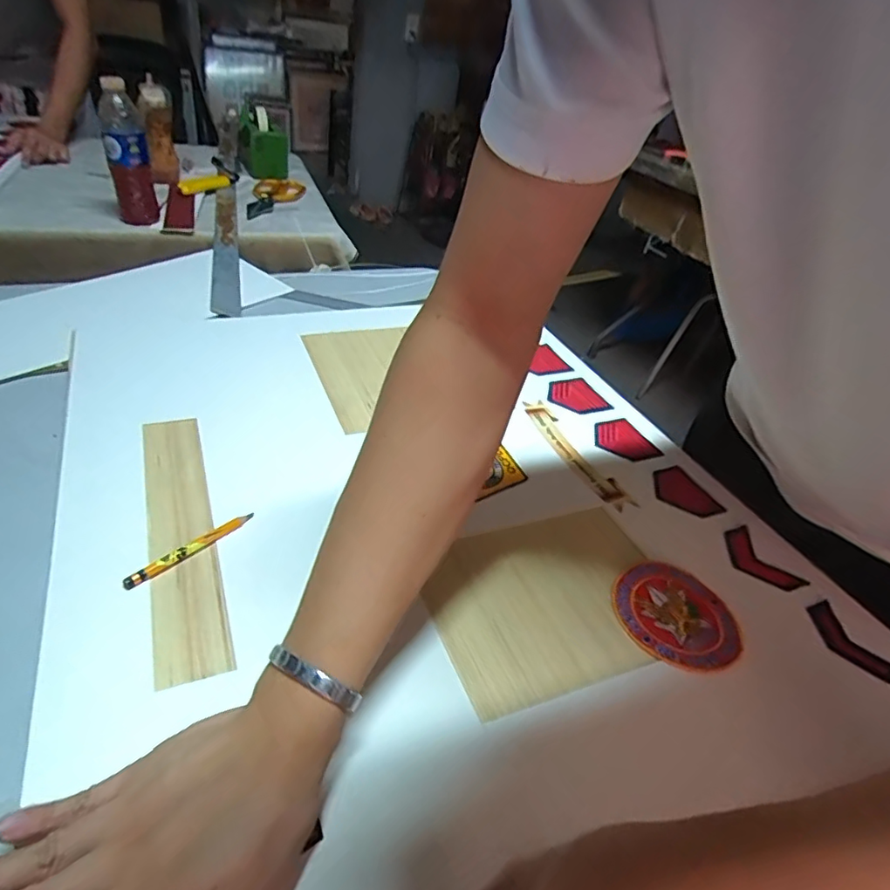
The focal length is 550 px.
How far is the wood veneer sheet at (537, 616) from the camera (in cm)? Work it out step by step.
Opposite edges: (437, 632), (644, 558)
True size across the line of sight ≈ 16.7 cm
Size in the image = √((644 − 437)² + (632 − 558)²) = 220 px
Depth = focal length × true size ÷ size in the image = 550 × 16.7 ÷ 220 = 41.8 cm
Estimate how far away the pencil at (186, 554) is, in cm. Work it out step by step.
Opposite edges: (123, 587), (253, 514)
True size across the line of sight ≈ 11.2 cm
Size in the image = √((253 − 123)² + (587 − 514)²) = 149 px
Depth = focal length × true size ÷ size in the image = 550 × 11.2 ÷ 149 = 41.3 cm
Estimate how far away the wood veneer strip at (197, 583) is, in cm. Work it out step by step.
Opposite edges: (173, 420), (195, 681)
True size across the line of sight ≈ 20.7 cm
Size in the image = √((195 − 173)² + (681 − 420)²) = 262 px
Depth = focal length × true size ÷ size in the image = 550 × 20.7 ÷ 262 = 43.5 cm
